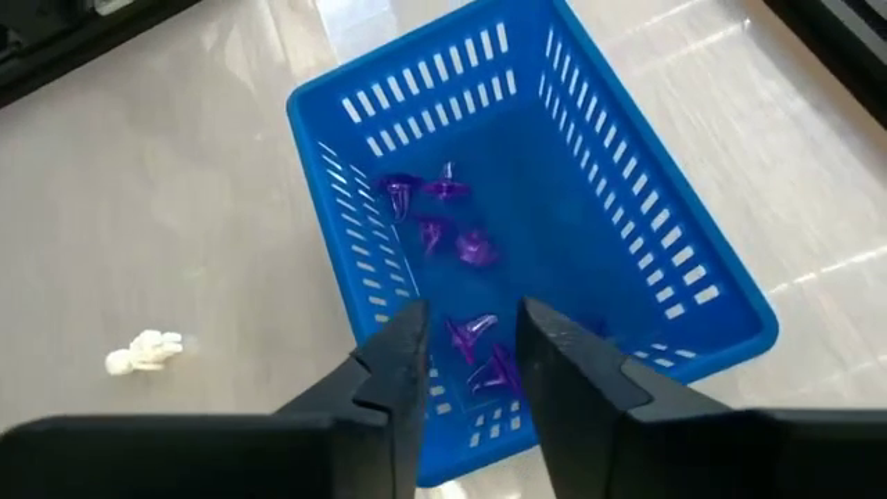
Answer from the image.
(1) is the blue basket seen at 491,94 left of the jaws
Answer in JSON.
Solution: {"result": false}
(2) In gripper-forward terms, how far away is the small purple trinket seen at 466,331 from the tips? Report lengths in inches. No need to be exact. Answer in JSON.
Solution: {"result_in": 3}
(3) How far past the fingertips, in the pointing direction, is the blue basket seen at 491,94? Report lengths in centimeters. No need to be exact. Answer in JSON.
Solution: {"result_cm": 13}
